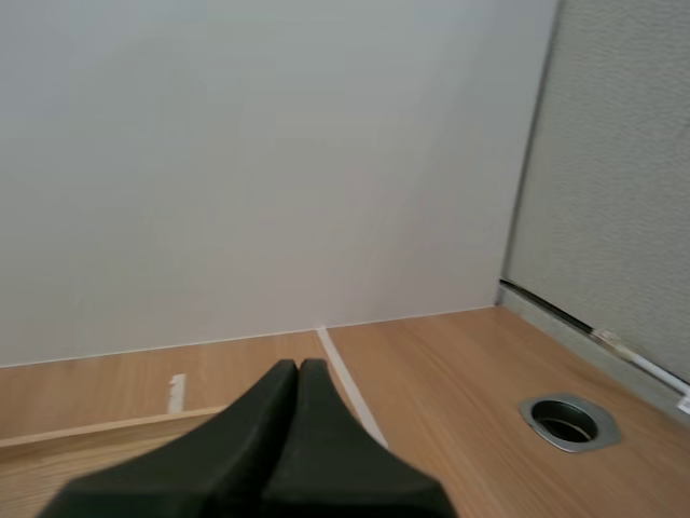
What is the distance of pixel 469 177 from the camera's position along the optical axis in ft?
1.52

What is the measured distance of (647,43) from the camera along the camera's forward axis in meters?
0.41

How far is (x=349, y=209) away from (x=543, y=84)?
266mm

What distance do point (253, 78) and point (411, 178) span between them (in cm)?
18.8

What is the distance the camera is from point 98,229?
1.400 ft

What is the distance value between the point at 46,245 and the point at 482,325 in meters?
0.52

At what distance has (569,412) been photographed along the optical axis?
0.39 meters

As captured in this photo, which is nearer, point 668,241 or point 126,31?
point 126,31

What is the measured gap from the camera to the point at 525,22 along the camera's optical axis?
42.0cm

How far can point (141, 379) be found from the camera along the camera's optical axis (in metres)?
0.42

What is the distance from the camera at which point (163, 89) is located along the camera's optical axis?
0.38 metres

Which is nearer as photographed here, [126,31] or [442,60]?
[126,31]

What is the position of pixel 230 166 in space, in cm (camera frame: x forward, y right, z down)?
(42.0, -11.8, -9.7)

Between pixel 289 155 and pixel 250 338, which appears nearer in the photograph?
pixel 289 155

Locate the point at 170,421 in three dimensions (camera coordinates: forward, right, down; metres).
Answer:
(0.336, -0.143, 0.128)

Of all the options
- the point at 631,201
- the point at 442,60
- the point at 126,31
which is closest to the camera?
the point at 126,31

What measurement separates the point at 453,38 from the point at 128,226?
376 mm

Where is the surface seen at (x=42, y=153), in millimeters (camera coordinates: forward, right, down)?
(392, -289, -104)

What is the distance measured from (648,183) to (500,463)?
0.33 metres

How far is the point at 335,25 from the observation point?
38.0cm

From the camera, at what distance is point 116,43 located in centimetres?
36.4

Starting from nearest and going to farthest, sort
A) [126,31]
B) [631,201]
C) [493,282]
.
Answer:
[126,31] < [631,201] < [493,282]

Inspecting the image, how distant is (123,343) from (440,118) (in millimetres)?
431
